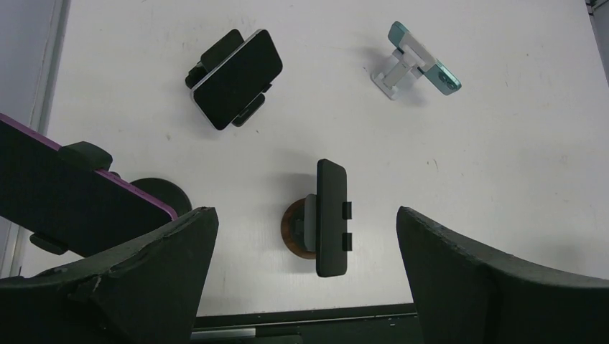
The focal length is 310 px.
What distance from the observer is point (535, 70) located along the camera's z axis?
2.182ft

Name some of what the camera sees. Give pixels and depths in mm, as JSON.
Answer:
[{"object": "small white stand", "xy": [394, 72], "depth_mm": 516}, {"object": "dark-screened phone", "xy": [240, 79], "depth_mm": 425}, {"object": "black phone", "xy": [332, 216], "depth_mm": 408}, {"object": "black clamp holder", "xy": [216, 54], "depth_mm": 397}, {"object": "teal phone", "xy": [443, 77], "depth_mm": 478}]

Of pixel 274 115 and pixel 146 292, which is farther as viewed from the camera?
pixel 274 115

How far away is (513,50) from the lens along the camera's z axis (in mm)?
664

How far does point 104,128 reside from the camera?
45.3 cm

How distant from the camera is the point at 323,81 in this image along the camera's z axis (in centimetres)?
54.9

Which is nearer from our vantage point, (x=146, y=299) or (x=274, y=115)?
(x=146, y=299)

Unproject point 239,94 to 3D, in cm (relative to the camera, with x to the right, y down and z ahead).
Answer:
(-9.6, -11.2, 43.2)

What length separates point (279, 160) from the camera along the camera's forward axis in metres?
0.50

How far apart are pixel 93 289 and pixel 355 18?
638 millimetres

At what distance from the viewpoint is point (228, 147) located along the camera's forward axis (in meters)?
0.49

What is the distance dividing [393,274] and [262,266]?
8.22 inches

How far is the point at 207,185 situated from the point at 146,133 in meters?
0.12

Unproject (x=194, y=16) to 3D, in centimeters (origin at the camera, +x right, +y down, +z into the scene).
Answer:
(-19.3, -27.2, 52.7)

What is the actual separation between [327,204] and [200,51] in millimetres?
337

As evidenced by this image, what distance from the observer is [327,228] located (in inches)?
15.55

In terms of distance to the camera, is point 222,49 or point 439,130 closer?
point 222,49

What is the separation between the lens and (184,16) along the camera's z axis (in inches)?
20.58
